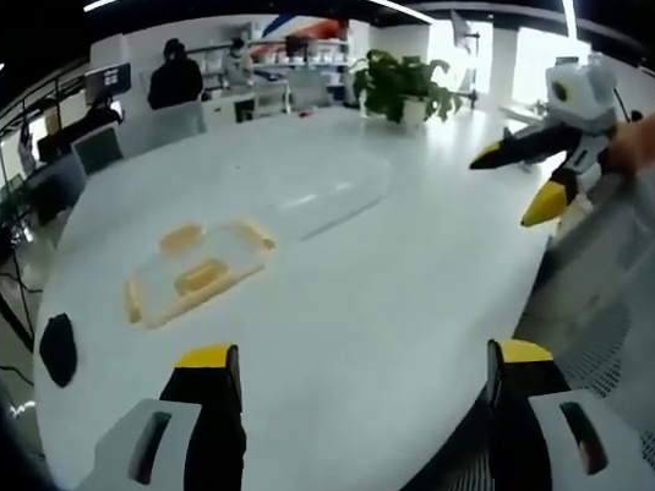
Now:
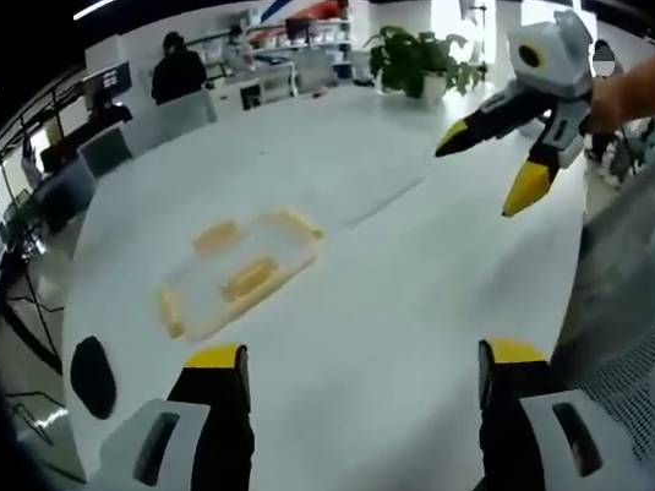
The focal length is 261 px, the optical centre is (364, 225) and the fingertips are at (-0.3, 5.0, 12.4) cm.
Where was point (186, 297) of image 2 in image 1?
[147, 289]
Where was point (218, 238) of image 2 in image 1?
[181, 239]
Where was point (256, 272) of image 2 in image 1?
[205, 272]
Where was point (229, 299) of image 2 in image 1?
[181, 293]
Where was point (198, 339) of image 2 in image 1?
[153, 326]
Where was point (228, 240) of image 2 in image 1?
[189, 242]
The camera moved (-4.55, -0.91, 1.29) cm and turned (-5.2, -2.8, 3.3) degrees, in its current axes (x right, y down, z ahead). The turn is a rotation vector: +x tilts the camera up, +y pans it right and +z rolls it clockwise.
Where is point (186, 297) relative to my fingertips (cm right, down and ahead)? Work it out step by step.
Match in image 1: (147, 289)
Lens distortion: too large to triangulate
Estimated depth ≈ 22.4 cm
Right of the camera ≈ -19.0 cm
Down from the camera ≈ 7.7 cm
From the fingertips = (right, down, depth) - fingertips = (-19.0, 7.7, 22.4) - (-0.3, 5.0, 12.4) = (-18.7, 2.7, 10.0) cm
Would the fingertips close on that exact spot? no
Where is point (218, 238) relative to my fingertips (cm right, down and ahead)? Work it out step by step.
Match in image 1: (181, 239)
Lens distortion: too large to triangulate
Estimated depth ≈ 26.8 cm
Right of the camera ≈ -16.9 cm
Down from the camera ≈ 1.5 cm
From the fingertips = (right, down, depth) - fingertips = (-16.9, 1.5, 26.8) - (-0.3, 5.0, 12.4) = (-16.6, -3.5, 14.4) cm
Would the fingertips close on that exact spot? no
